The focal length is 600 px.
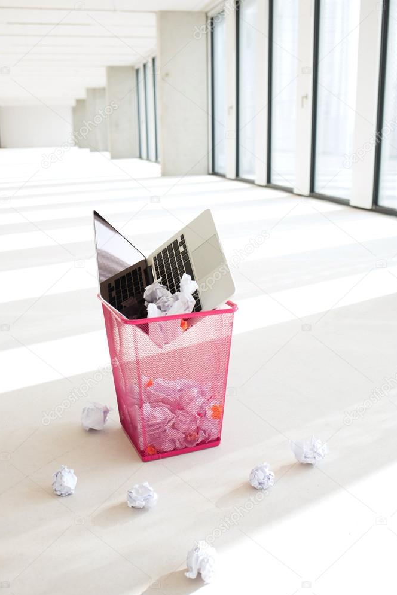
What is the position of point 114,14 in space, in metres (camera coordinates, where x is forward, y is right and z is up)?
(10.74, -1.51, 5.09)

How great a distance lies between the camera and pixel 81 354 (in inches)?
98.8

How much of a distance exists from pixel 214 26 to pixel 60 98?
23.6 metres

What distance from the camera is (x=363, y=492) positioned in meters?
1.52

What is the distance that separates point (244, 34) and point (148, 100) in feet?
29.9

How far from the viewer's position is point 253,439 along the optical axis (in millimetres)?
1808

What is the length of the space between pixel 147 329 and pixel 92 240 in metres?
3.75

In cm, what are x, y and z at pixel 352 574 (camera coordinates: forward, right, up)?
(124, 32, -57)

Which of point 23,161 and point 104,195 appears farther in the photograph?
point 23,161

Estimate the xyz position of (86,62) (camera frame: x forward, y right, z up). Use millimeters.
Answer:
(17112, -3212, 6732)

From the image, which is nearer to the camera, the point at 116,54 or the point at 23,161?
the point at 116,54

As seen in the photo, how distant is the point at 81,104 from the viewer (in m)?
34.7

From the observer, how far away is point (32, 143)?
126 ft

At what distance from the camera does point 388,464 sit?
5.38ft

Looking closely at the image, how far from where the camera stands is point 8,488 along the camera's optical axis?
1558mm

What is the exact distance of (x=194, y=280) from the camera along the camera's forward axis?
1.66 metres

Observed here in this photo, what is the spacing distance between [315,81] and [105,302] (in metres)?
6.63

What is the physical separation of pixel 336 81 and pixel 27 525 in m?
6.72

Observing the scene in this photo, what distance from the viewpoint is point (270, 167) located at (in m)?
9.43

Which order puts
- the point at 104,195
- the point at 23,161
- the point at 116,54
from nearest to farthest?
the point at 104,195
the point at 116,54
the point at 23,161

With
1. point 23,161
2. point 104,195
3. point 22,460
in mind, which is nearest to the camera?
point 22,460

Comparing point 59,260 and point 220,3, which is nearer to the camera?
point 59,260

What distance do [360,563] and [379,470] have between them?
1.26ft
